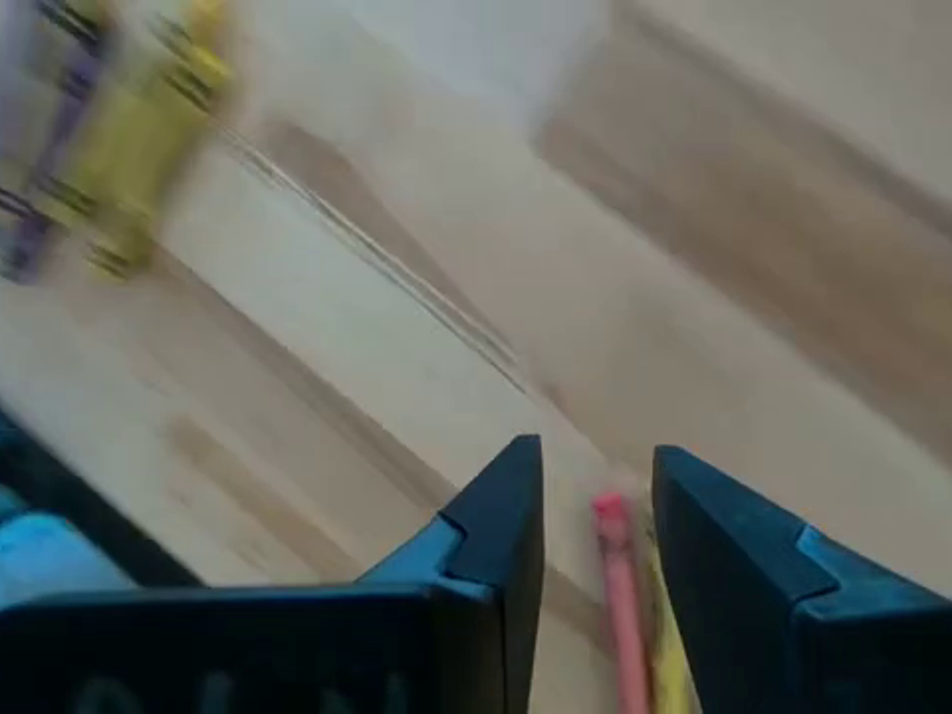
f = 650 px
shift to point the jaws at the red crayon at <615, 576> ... Right by 6 mm / down by 60 mm
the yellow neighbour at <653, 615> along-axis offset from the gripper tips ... 45 mm
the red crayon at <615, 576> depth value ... 174 mm
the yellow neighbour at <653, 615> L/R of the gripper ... Right
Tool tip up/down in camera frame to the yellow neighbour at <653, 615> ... Down
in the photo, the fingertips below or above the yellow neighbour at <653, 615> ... Above
